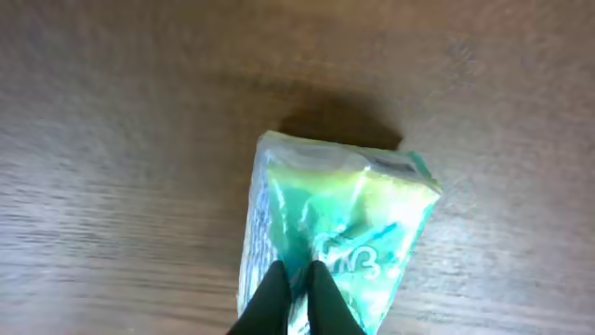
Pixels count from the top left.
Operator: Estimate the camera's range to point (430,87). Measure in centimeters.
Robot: 9.4
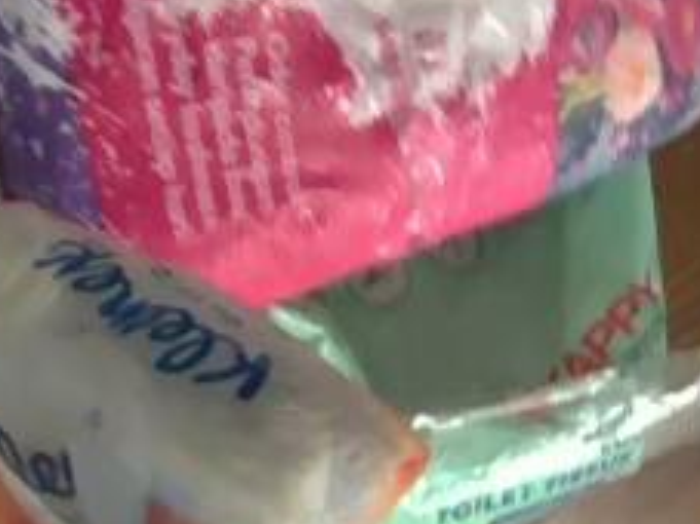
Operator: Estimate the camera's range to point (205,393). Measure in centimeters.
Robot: 7.6
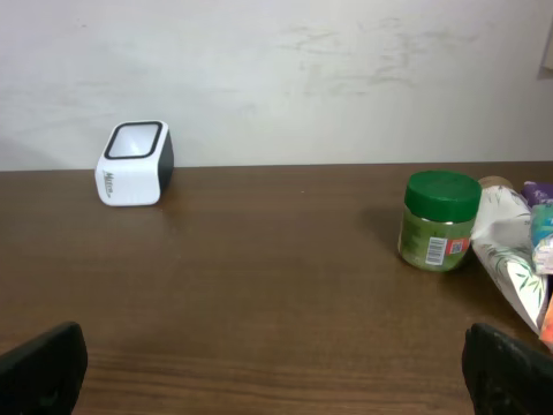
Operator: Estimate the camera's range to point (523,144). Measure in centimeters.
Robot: 57.8
